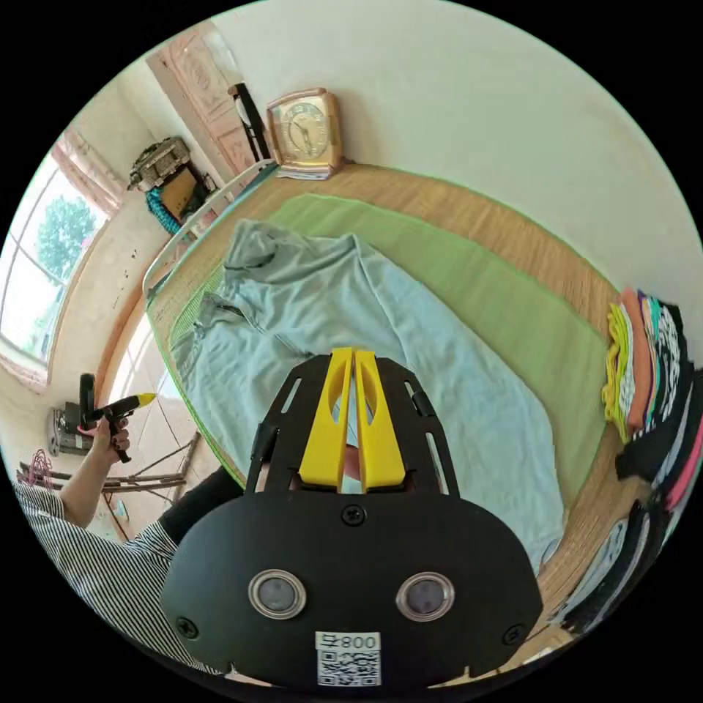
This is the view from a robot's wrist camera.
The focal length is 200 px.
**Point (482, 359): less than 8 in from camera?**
no

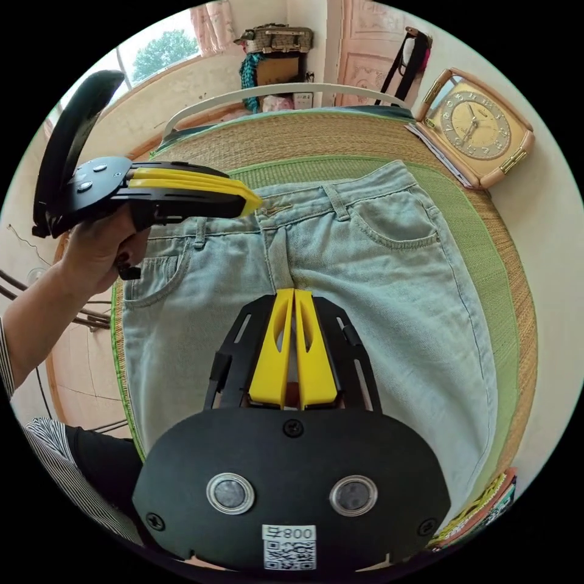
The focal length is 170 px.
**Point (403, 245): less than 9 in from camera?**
yes

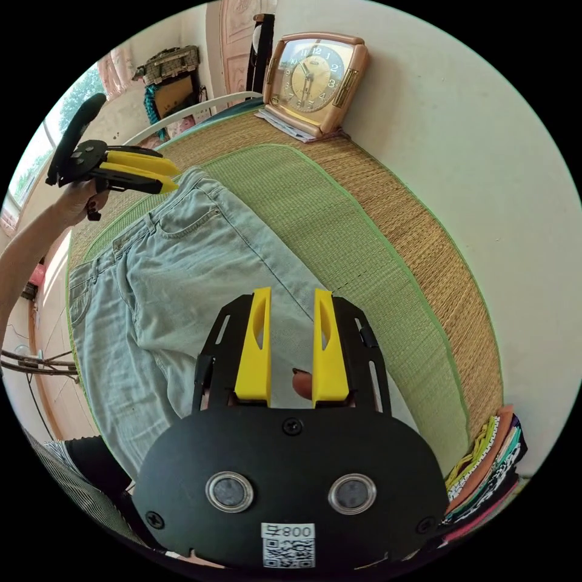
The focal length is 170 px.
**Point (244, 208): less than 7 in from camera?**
no

